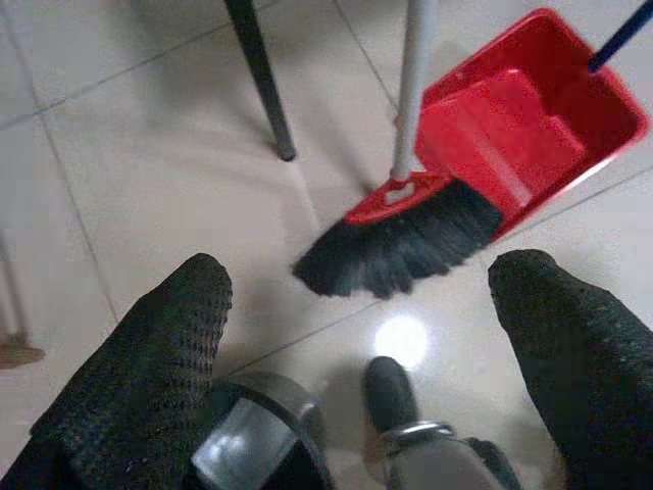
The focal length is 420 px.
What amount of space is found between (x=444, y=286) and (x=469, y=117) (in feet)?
0.914

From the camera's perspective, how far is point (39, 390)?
2.154 feet

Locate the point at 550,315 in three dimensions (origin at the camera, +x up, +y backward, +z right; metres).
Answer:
(-0.013, -0.078, 0.042)

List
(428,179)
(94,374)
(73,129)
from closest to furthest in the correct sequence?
(94,374) → (428,179) → (73,129)

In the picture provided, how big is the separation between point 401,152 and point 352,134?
262 mm

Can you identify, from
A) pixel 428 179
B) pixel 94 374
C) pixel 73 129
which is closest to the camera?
pixel 94 374

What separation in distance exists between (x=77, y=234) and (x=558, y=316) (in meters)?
0.777

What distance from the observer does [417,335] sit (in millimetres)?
632

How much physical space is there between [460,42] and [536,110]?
6.81 inches

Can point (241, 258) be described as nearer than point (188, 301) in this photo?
No

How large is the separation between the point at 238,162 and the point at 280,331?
0.286 m

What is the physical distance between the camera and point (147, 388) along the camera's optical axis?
64 mm

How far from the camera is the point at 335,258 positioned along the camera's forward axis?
618 mm

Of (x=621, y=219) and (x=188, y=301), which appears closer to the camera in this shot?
(x=188, y=301)

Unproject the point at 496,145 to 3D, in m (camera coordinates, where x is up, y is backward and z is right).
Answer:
(0.160, -0.667, 0.272)

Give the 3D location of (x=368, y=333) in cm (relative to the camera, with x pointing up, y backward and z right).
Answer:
(-13.6, -63.7, 6.3)

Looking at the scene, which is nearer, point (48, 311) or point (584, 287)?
point (584, 287)

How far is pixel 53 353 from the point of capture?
2.183 feet

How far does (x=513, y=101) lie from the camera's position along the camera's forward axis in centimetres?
67.8

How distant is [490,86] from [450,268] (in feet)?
1.025

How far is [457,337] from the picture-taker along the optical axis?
0.628 m

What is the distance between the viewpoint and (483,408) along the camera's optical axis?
61.0 centimetres

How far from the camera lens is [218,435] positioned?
609mm
